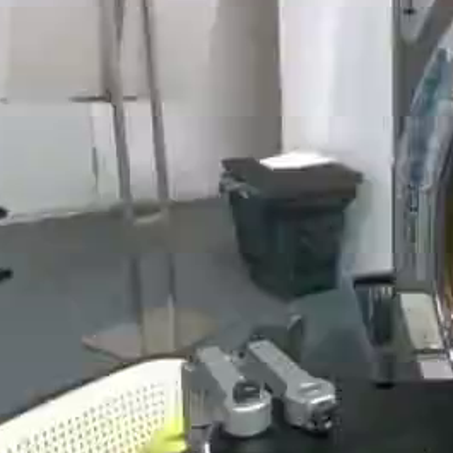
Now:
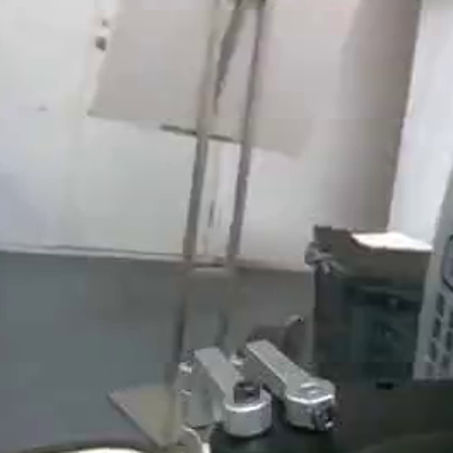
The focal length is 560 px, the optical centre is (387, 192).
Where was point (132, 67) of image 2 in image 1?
[34, 50]
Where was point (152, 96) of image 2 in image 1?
[59, 74]
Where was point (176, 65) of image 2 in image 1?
[75, 41]
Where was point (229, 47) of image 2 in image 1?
[119, 14]
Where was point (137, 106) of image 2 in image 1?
[47, 86]
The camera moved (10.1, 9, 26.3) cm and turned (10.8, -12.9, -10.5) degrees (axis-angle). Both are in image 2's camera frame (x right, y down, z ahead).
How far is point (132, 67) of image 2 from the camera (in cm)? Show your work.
Same point in image 1: (34, 50)
Lens distortion: too large to triangulate
Estimated depth ≈ 122.3 cm
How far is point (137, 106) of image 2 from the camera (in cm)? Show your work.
Same point in image 1: (47, 86)
Lens distortion: small
Corrected for the turn = (47, 86) rotated by (-10.8, 12.9, 10.5) degrees = (219, 155)
Shift in x = 219 − 137 = 82 px
Pixels from centre = 219 − 387 = -168 px
Depth = (focal length × move right − pixels from centre × move ahead) / shift = (560 × 10.1 − (-168) × 26.3) / 82 = (5656 − (-4418.4)) / 82 = 10074.4 / 82 = 122.9 cm
